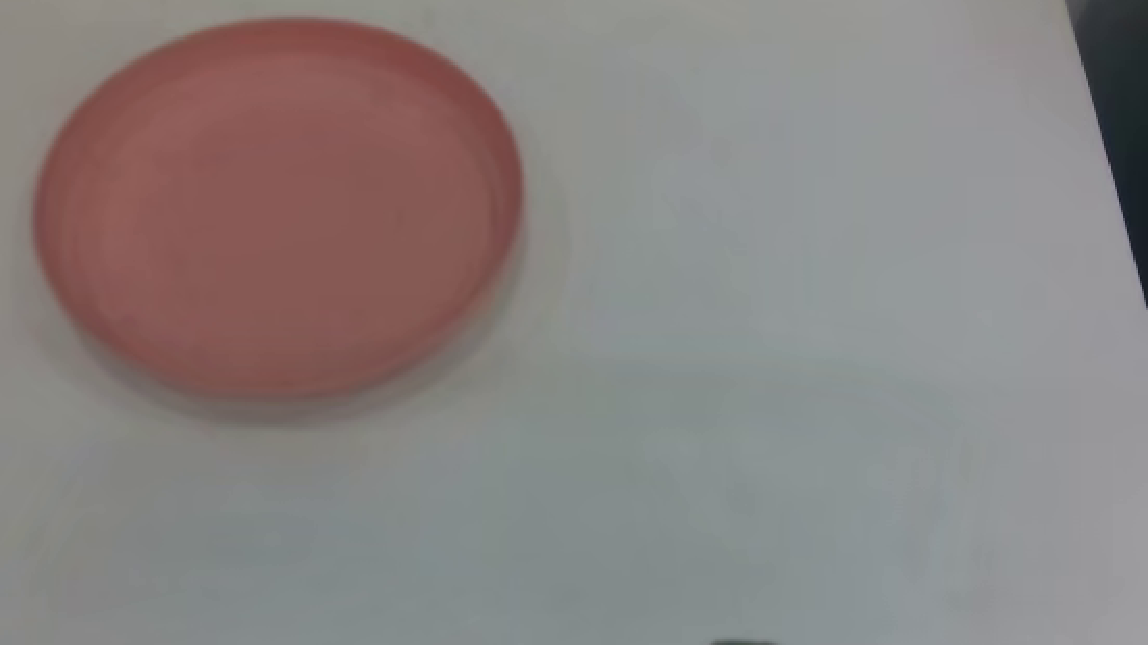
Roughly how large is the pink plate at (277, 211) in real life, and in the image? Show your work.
Real size ≈ 20.5 cm
Edge pixels: (36, 208), (520, 208)
Apparent size = 520 − 36 = 484 px
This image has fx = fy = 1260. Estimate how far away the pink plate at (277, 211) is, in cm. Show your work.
Depth = focal length × real size ÷ apparent size = 1260 × 20.5 ÷ 484 = 53.4 cm
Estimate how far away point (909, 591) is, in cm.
46.1
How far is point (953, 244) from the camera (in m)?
0.545
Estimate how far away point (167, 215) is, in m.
0.547
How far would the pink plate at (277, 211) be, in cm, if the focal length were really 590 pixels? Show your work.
Depth = focal length × real size ÷ apparent size = 590 × 20.5 ÷ 484 = 25.0 cm
